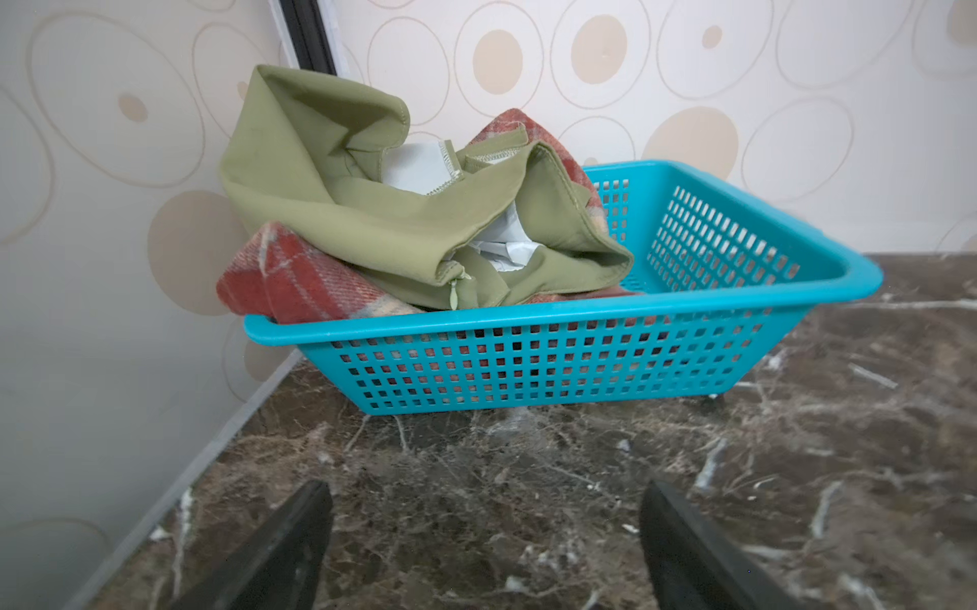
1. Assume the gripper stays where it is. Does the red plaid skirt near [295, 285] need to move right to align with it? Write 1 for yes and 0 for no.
1
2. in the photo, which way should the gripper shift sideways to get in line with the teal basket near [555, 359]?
right
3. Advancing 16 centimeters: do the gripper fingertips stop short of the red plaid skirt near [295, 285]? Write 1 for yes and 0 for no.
0
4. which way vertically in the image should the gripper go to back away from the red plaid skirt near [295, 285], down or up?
down
